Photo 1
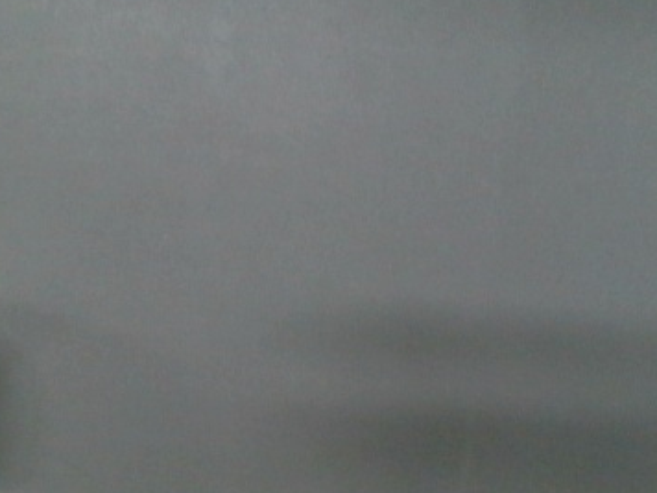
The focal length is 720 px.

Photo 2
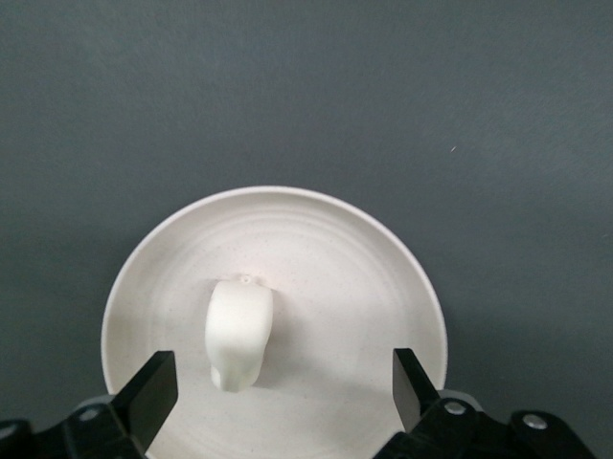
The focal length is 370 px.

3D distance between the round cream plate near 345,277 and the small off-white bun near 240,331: 6.8 cm
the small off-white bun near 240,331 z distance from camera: 20.6 cm
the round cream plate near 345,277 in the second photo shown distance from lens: 22.4 cm
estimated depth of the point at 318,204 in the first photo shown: 53.4 cm
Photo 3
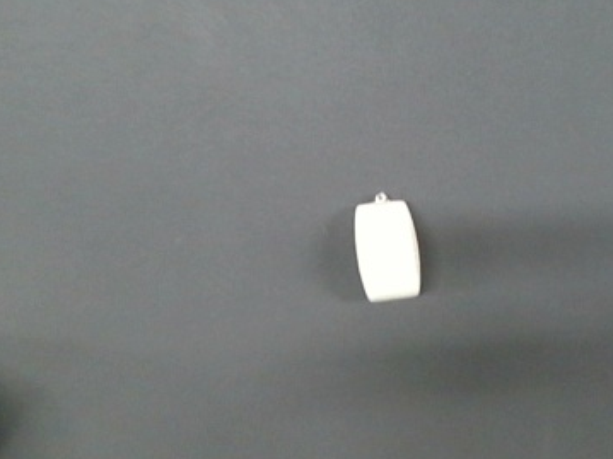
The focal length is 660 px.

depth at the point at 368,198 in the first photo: 53.3 cm
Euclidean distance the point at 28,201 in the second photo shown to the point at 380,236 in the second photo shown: 21.9 cm
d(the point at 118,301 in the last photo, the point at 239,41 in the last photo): 18.7 cm
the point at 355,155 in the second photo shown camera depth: 22.0 cm
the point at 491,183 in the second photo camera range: 21.9 cm
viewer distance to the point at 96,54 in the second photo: 21.7 cm
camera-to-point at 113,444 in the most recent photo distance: 48.1 cm
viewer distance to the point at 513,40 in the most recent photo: 40.5 cm
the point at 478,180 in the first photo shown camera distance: 52.9 cm
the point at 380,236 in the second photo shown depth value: 20.1 cm
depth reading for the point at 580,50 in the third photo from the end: 51.3 cm
